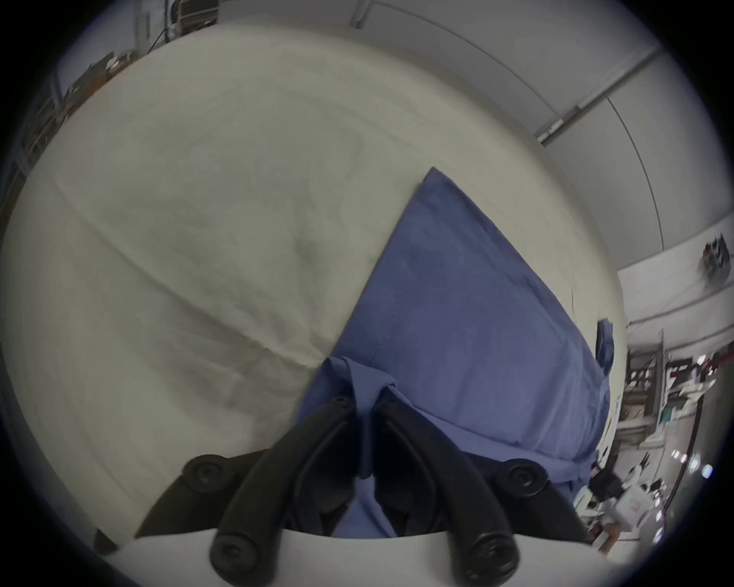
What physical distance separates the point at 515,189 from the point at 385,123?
7.57 inches

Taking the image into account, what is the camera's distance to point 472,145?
0.214 metres

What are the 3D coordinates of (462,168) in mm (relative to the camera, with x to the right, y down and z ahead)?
(100, -132, 189)

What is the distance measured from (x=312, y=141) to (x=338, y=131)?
0.026 m

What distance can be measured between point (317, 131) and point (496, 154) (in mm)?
255

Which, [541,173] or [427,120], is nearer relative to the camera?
[427,120]

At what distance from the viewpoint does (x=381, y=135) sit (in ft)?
0.532

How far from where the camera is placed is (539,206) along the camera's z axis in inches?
9.66

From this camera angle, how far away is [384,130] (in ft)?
0.543

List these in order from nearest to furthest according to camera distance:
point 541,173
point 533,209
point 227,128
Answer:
point 227,128
point 533,209
point 541,173

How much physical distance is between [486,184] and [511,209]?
4.2 centimetres

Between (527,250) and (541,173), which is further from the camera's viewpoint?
(541,173)

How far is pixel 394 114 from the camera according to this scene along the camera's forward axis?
0.588ft

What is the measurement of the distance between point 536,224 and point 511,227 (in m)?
0.079

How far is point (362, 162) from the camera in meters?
0.149

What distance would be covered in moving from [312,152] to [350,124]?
5.4 cm

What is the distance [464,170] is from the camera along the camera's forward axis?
0.621ft

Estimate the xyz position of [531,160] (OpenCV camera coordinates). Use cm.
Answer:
(33.9, -27.7, 30.6)

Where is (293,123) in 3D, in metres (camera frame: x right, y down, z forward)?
(-0.061, -0.143, 0.137)

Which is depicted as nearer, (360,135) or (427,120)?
(360,135)

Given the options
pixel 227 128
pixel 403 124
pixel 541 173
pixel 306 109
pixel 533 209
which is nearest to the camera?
pixel 227 128

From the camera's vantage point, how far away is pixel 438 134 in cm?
19.3

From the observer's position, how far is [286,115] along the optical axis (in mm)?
136
